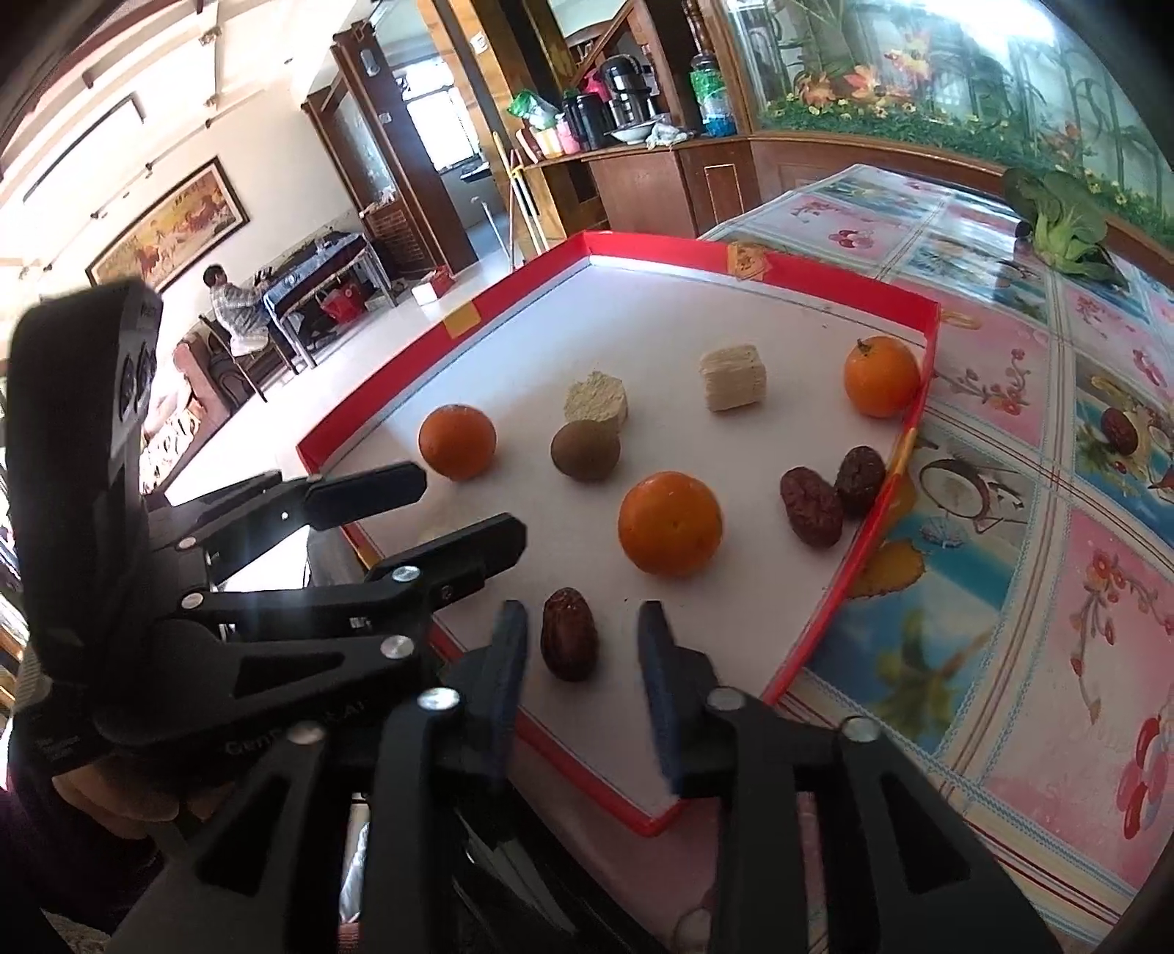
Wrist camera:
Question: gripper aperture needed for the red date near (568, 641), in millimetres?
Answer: Maybe 17 millimetres.

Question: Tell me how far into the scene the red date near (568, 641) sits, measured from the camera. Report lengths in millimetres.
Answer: Maybe 124 millimetres.

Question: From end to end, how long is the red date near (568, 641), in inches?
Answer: Around 1 inch long.

